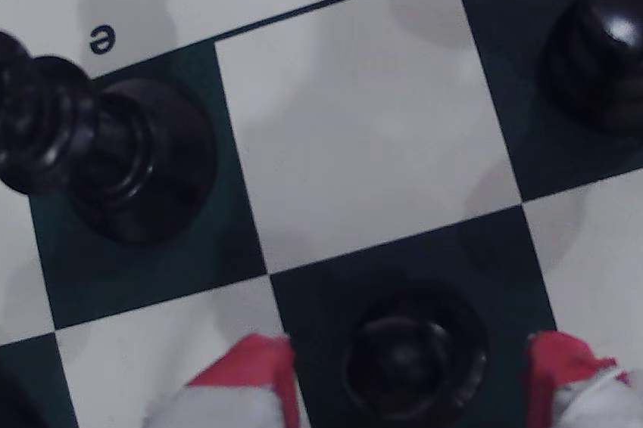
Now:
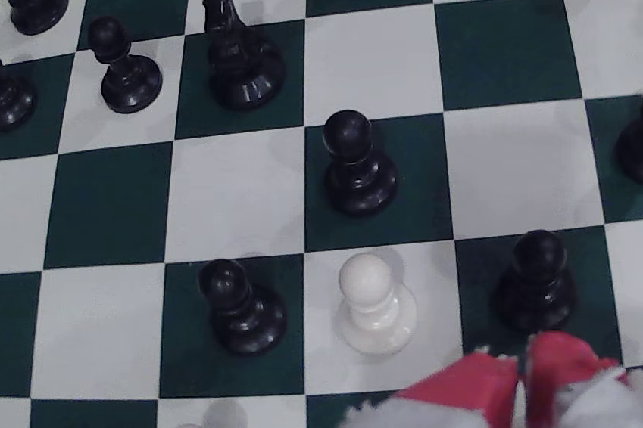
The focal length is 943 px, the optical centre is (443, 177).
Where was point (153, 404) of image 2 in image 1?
out of view
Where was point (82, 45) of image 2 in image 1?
out of view
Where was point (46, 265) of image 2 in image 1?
out of view
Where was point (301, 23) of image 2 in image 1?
[51, 342]
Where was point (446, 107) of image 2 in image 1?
out of view
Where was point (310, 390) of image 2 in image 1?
out of view
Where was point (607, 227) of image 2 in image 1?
out of view
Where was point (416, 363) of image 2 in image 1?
out of view
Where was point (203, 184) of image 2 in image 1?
out of view
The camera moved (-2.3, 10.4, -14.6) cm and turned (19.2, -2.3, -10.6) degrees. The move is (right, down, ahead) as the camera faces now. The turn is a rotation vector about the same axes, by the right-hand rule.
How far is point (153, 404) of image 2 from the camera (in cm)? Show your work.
Match in image 1: out of view, so can't triangulate
Estimated depth ≈ 21.6 cm
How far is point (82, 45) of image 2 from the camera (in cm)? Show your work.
Match in image 1: out of view, so can't triangulate
Estimated depth ≈ 27.3 cm
